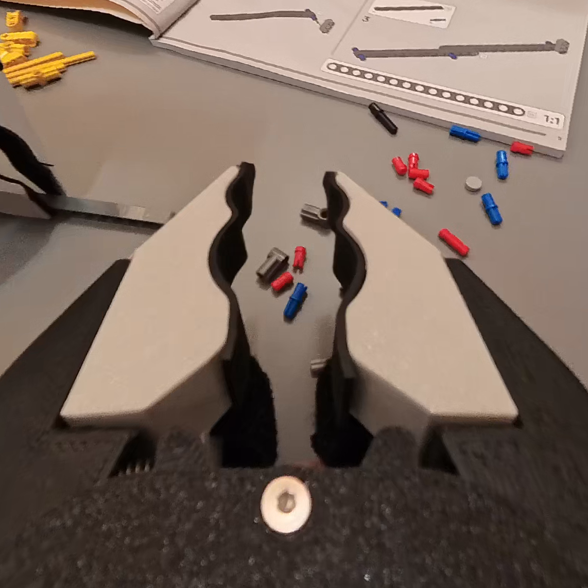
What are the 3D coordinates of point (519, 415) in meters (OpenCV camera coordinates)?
(0.034, 0.017, 0.068)

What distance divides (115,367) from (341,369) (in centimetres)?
3.9

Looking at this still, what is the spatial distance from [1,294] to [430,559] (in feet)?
0.69

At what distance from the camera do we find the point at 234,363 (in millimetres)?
77

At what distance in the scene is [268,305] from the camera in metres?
0.19

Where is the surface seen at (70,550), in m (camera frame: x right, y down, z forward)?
(-0.025, 0.027, 0.052)

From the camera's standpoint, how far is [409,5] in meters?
0.27

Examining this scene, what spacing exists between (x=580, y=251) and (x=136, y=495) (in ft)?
0.68

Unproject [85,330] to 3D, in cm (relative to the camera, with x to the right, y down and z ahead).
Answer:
(-3.9, 0.6, 8.0)

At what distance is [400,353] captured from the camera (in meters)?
0.08

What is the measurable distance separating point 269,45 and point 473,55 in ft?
0.44

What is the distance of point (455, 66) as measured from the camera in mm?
239

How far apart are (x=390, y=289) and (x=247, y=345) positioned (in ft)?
0.30

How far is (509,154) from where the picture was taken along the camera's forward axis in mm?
215

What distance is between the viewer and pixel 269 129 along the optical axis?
230mm

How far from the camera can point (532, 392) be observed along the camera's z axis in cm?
7.0

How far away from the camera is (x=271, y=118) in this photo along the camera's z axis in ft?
0.77
